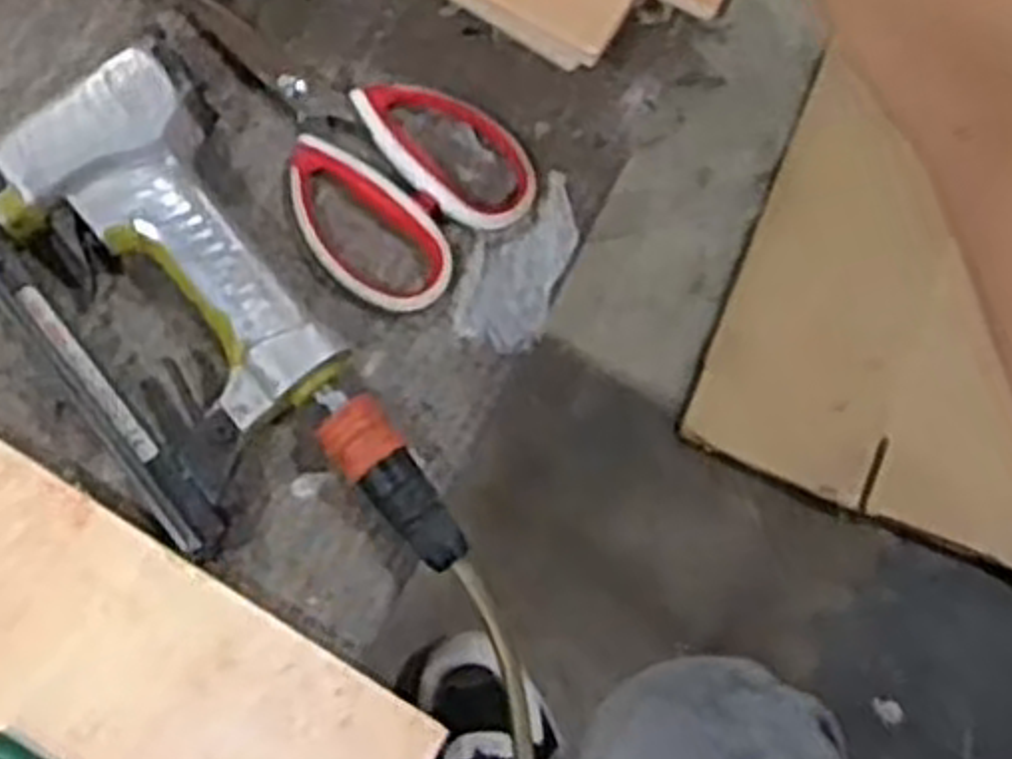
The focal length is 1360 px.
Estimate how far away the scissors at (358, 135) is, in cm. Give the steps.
Opposite edges: (184, 16), (533, 157)
True span across the view ≈ 17.0 cm
Apparent span = sqrt((533 - 184)^2 + (157 - 16)^2) = 376 px
Depth = focal length * true span / apparent span = 1360 * 17.0 / 376 = 61.5 cm
